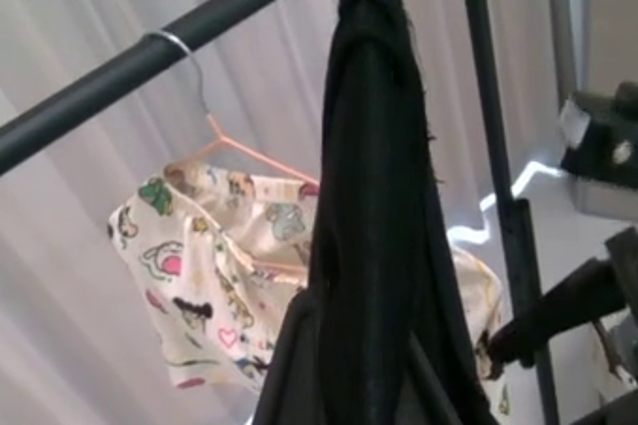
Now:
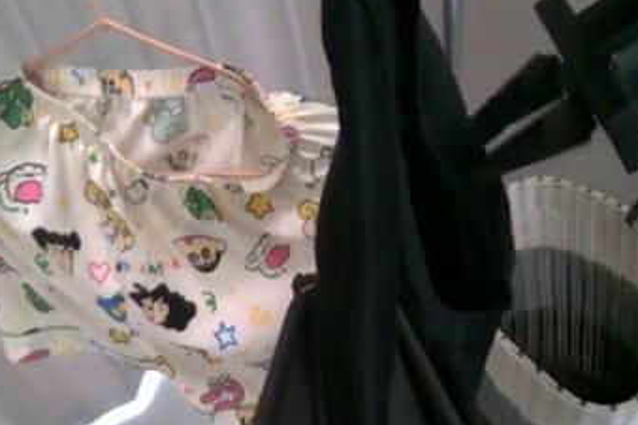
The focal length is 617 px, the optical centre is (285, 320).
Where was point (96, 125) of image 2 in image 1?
[222, 221]
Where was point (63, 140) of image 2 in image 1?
[195, 229]
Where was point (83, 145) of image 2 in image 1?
[211, 236]
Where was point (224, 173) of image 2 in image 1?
hidden
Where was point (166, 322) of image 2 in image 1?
hidden
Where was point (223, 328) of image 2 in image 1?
hidden
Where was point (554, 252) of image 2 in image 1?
out of view
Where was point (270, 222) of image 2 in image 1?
hidden
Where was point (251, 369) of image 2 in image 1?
out of view
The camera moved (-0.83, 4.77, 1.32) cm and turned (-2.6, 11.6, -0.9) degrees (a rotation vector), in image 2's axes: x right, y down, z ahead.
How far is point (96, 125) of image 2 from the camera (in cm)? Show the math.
Same point in image 1: (222, 221)
Lens distortion: small
Without the rotation = (222, 221) rotated by (2.6, -11.6, 0.9) degrees = (92, 185)
Parallax in y = 185 - 125 = 60 px
Pixels from centre = 185 - 320 = -135 px
Depth = (focal length * move down - pixels from centre * move ahead) / parallax = (617 * 4.77 - (-135) * 1.32) / 60 = (2943.09 - (-178.2)) / 60 = 3121.29 / 60 = 52.0 cm
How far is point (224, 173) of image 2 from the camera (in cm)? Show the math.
Same point in image 1: hidden, so can't triangulate
Depth by eye ≈ 51.3 cm
